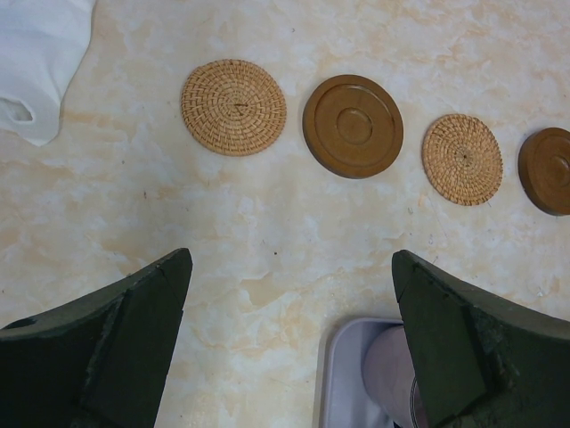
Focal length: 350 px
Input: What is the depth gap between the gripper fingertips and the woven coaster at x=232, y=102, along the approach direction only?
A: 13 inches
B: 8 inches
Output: B
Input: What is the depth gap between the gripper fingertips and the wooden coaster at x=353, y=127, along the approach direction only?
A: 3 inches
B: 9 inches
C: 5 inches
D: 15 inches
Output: B
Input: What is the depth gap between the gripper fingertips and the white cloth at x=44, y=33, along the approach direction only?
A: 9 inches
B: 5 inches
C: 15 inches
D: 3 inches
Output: A
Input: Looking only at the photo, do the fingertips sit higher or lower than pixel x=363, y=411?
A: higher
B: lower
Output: A
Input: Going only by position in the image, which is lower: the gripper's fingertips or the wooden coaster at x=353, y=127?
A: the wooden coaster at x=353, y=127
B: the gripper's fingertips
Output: B
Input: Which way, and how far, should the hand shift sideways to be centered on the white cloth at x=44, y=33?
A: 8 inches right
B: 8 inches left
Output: B
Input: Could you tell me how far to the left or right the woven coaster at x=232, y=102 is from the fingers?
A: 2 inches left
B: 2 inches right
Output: A
